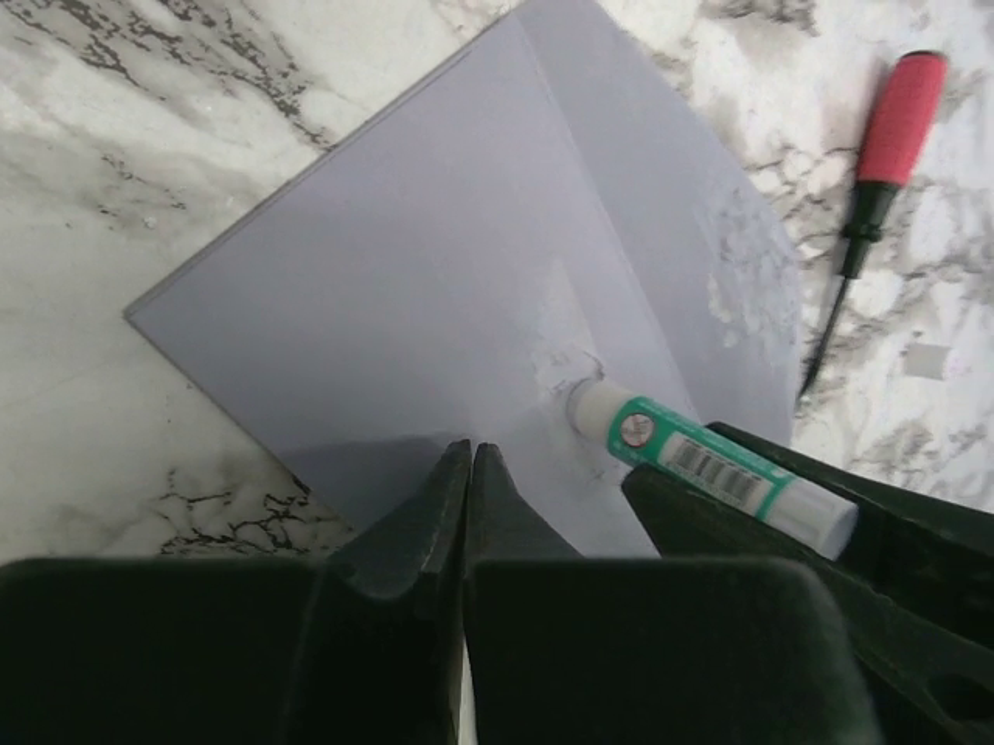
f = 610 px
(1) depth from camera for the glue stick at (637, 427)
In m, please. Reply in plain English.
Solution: The glue stick at (637, 427) is at a depth of 0.164 meters.
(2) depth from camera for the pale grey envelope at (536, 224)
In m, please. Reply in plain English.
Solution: The pale grey envelope at (536, 224) is at a depth of 0.163 meters.
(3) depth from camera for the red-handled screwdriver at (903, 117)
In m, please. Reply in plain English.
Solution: The red-handled screwdriver at (903, 117) is at a depth of 0.256 meters.
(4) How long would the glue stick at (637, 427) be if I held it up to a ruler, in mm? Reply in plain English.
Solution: At its longest, the glue stick at (637, 427) measures roughly 79 millimeters.
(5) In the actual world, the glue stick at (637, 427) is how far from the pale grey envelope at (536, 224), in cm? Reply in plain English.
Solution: The pale grey envelope at (536, 224) lies at a distance from the glue stick at (637, 427) of about 6.1 centimeters.
